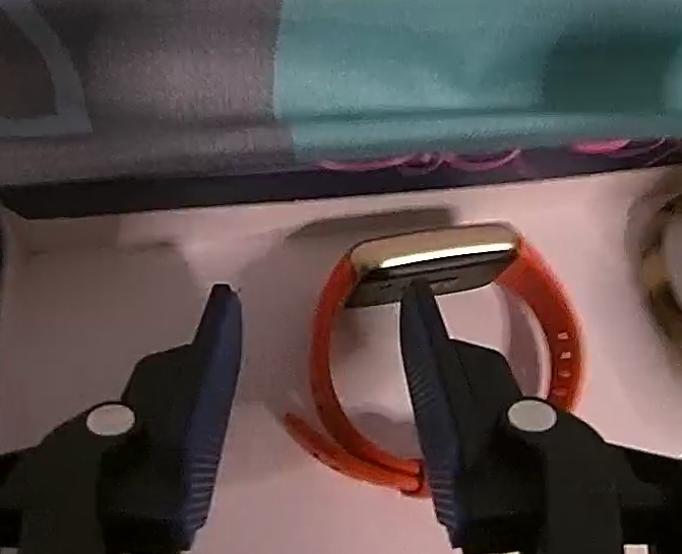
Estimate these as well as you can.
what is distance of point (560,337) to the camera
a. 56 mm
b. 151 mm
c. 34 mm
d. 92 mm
b
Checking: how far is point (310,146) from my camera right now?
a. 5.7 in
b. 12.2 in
a
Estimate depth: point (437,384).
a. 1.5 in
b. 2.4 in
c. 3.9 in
c
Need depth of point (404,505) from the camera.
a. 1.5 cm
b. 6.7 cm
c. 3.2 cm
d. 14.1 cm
d
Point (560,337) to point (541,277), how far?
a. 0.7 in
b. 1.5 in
a
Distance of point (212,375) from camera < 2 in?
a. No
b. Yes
a
